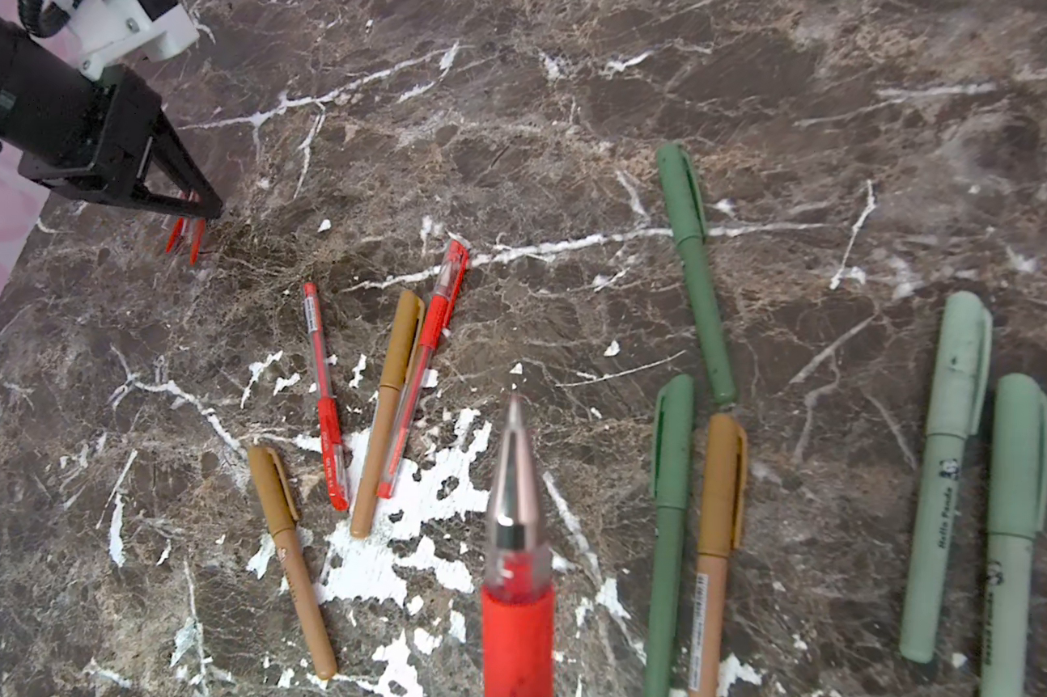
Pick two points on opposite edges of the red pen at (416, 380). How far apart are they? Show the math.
True size ≈ 14.7 cm
Edge pixels: (377, 496), (462, 244)
Apparent size = √((462 − 377)² + (496 − 244)²) = 266 px
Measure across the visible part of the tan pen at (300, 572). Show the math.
True size ≈ 13.3 cm
Edge pixels: (259, 447), (334, 674)
Apparent size = √((334 − 259)² + (674 − 447)²) = 239 px
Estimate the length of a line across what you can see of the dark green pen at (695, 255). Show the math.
True size ≈ 13.7 cm
Edge pixels: (671, 143), (729, 405)
Apparent size = √((729 − 671)² + (405 − 143)²) = 268 px
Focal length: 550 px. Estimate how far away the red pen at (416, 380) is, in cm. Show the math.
Distance = focal length × true size ÷ apparent size = 550 × 14.7 ÷ 266 = 30.4 cm
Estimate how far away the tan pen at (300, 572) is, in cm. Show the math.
Distance = focal length × true size ÷ apparent size = 550 × 13.3 ÷ 239 = 30.6 cm
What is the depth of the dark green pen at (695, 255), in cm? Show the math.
Distance = focal length × true size ÷ apparent size = 550 × 13.7 ÷ 268 = 28.1 cm
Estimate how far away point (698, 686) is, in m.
0.217
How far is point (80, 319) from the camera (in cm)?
45.7
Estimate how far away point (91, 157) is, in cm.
32.4
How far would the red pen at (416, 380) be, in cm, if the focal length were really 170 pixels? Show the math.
Distance = focal length × true size ÷ apparent size = 170 × 14.7 ÷ 266 = 9.4 cm
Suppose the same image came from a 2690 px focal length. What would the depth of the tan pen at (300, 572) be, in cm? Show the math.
Distance = focal length × true size ÷ apparent size = 2690 × 13.3 ÷ 239 = 149.7 cm
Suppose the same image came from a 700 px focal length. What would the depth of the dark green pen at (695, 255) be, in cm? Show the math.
Distance = focal length × true size ÷ apparent size = 700 × 13.7 ÷ 268 = 35.8 cm
